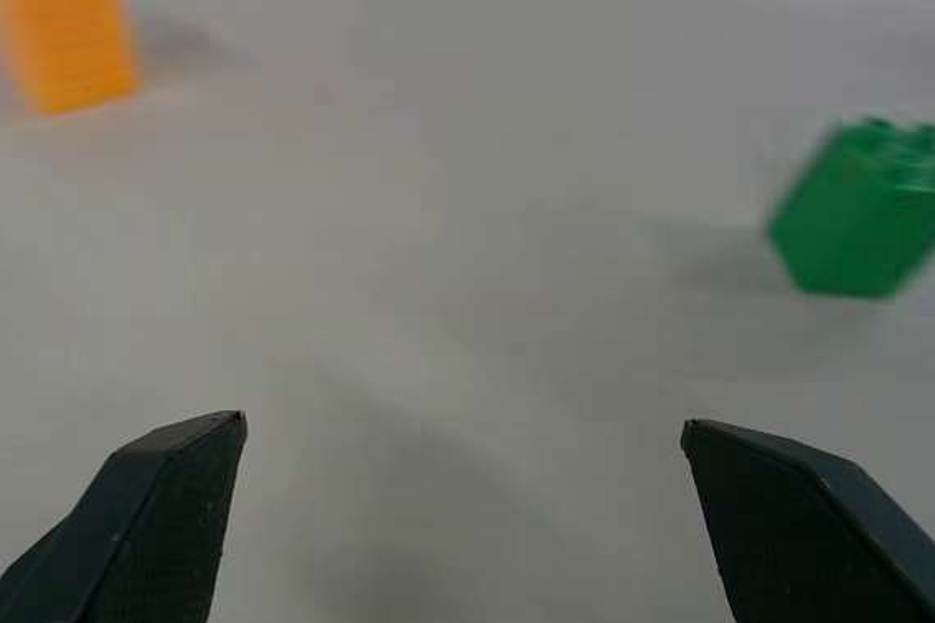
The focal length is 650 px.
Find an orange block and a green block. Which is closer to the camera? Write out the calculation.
Orange block: at (63, 55), depth ≈ 20.4 cm
Green block: at (861, 210), depth ≈ 17.7 cm
Comparison: 17.7 < 20.4
Closer to the camera: green block
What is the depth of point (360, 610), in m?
0.11
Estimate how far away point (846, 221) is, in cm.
18.1
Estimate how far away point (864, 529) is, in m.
0.06
